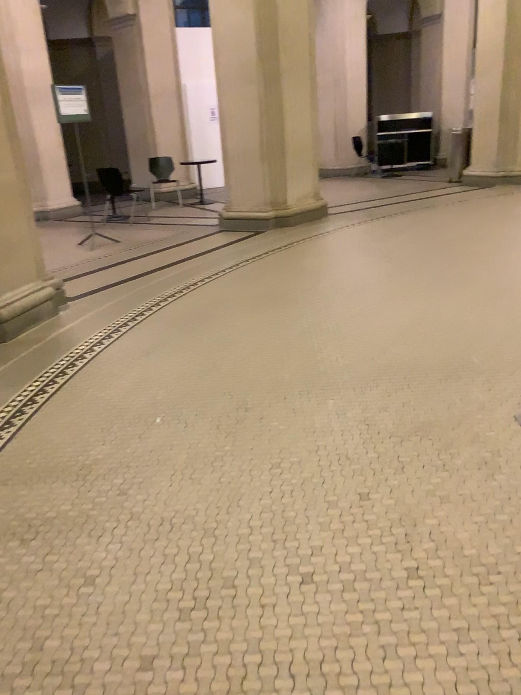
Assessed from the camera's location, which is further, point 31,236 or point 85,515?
point 31,236

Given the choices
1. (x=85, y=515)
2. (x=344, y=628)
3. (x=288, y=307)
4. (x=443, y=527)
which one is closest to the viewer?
(x=344, y=628)

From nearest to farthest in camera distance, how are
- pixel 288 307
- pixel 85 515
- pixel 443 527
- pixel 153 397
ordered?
pixel 443 527 < pixel 85 515 < pixel 153 397 < pixel 288 307

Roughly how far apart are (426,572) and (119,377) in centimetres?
209

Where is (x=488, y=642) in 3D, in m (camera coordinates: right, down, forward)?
(0.59, 0.76, 1.55)

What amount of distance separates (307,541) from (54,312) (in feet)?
10.8

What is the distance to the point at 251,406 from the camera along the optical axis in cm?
294

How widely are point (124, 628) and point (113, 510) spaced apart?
0.58 m

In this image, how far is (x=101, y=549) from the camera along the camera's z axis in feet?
6.53

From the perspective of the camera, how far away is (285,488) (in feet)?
7.42

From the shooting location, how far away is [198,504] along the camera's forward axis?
220 cm

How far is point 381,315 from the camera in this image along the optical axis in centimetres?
406

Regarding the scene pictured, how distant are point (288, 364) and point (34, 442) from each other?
140 centimetres

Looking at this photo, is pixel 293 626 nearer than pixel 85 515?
Yes

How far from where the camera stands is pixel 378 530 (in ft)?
6.56

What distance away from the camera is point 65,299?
16.3 feet

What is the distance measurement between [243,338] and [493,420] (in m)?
1.69

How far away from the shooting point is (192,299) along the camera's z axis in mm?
4756

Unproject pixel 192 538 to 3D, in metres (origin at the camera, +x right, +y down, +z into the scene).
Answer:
(-0.23, 0.64, 2.02)

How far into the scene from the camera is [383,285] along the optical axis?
4.77 metres

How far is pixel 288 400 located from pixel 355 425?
41cm

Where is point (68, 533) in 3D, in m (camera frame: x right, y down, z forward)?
(-0.67, 0.64, 2.09)

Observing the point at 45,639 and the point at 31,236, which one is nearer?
the point at 45,639
